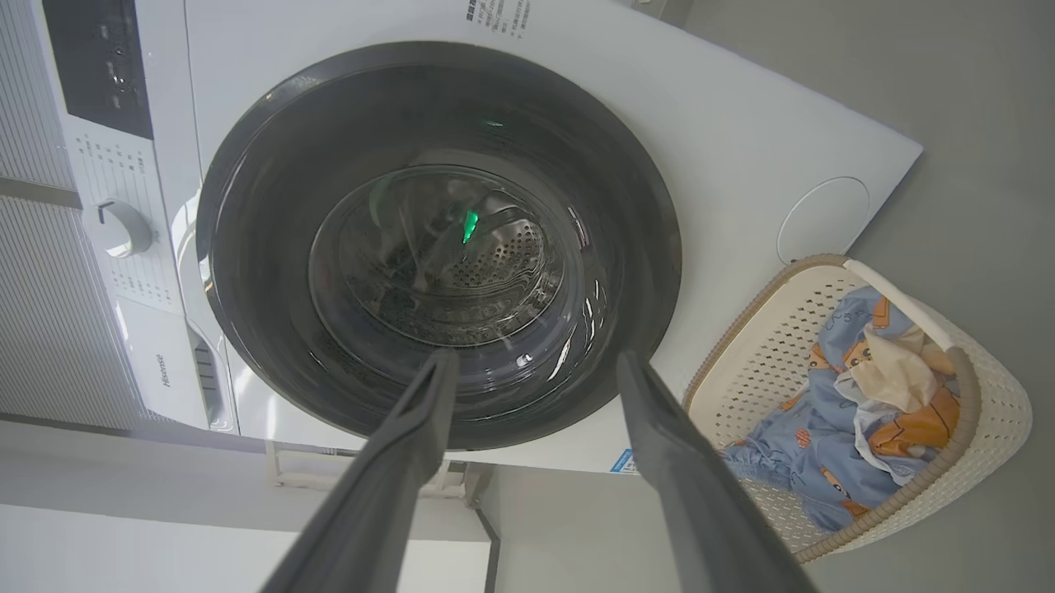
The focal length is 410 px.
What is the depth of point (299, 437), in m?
0.569
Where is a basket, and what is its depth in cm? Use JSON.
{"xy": [748, 377], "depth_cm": 51.7}
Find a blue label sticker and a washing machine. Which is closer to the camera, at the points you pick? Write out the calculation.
Blue label sticker: pixel (621, 466), depth ~ 68.5 cm
Washing machine: pixel (514, 182), depth ~ 38.3 cm
Comparison: 38.3 < 68.5
Answer: washing machine
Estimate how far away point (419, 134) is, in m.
0.333
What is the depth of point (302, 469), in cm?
194.1
